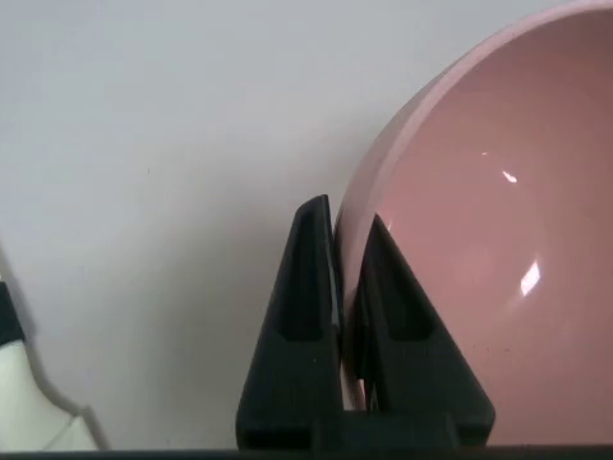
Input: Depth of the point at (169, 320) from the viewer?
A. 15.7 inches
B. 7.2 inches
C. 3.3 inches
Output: B.
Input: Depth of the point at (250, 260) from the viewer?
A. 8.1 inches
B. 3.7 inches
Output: A.
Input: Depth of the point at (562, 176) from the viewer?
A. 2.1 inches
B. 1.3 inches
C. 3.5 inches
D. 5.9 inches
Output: D.
